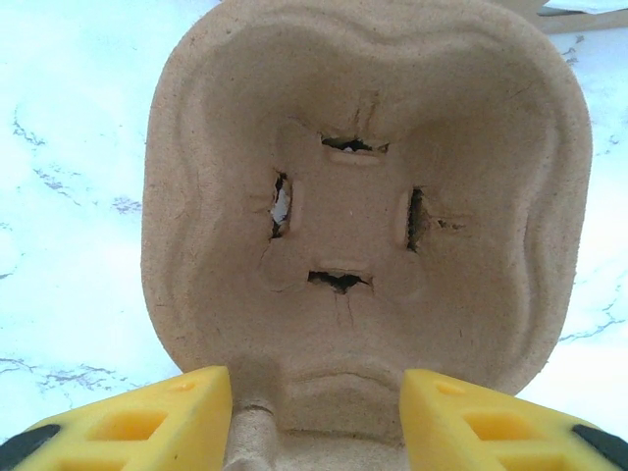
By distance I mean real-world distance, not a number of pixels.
How much distance lies between the spot at [305, 21] and the spot at [578, 208], point to point? Round it.
Answer:
roughly 3 in
Find the depth of the spot at [40, 18]. Round it.
Answer:
roughly 6 in
When you look at this photo, can you tell me which of the two, the spot at [417, 345] or the spot at [329, 162], is positioned farther away from the camera that took it?
Answer:
the spot at [329, 162]
